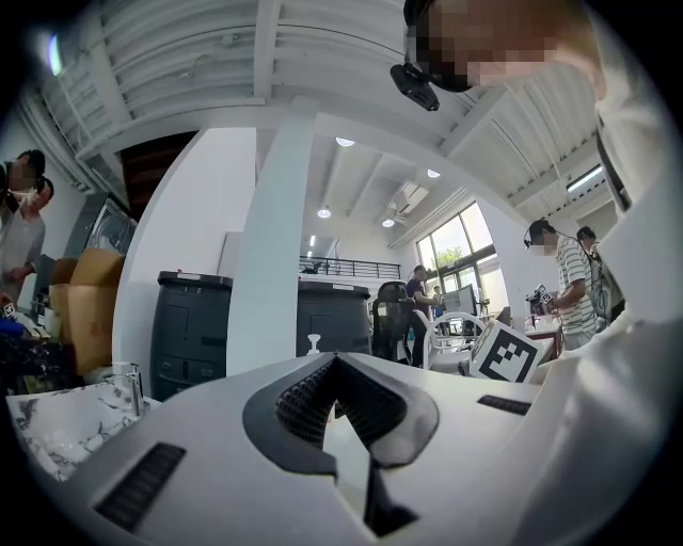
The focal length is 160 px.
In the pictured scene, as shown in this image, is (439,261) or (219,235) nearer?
(219,235)

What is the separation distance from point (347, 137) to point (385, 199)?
19.297ft

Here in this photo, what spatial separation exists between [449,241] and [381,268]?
322.0cm

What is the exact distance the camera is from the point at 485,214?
375.5 centimetres

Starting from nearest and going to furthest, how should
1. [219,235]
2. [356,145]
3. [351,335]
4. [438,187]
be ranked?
[351,335], [219,235], [356,145], [438,187]

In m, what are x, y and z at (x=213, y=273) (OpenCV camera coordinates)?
(-1.469, 0.003, 1.634)

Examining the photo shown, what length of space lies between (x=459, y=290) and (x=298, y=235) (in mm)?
2658

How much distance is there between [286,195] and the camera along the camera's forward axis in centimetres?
61.1

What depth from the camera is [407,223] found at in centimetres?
648.7

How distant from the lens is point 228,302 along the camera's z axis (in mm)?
745

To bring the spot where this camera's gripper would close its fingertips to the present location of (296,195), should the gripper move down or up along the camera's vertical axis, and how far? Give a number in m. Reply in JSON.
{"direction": "up", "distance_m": 0.378}

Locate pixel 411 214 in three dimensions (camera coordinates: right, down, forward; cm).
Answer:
(311.1, -249.4, 630.6)

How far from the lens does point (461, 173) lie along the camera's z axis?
146.6 cm

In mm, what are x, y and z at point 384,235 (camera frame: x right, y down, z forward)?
(2392, -1972, 8018)

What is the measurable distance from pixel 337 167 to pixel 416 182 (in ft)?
9.384

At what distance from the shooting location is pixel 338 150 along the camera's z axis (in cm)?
446.2

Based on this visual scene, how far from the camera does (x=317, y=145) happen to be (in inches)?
173.43

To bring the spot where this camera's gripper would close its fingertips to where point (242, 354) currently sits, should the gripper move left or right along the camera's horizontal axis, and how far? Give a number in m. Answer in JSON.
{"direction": "left", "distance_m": 0.297}

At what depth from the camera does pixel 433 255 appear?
6.094 metres

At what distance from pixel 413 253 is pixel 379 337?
21.655 ft

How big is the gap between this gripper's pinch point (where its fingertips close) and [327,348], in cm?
75.8

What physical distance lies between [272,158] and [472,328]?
3.294 m

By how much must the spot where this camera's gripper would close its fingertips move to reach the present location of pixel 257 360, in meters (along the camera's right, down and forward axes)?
(-0.252, 0.213, 0.314)

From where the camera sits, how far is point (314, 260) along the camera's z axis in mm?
7028

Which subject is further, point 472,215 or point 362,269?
point 362,269

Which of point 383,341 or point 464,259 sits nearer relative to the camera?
point 383,341

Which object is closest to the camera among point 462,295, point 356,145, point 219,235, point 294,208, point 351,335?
point 294,208
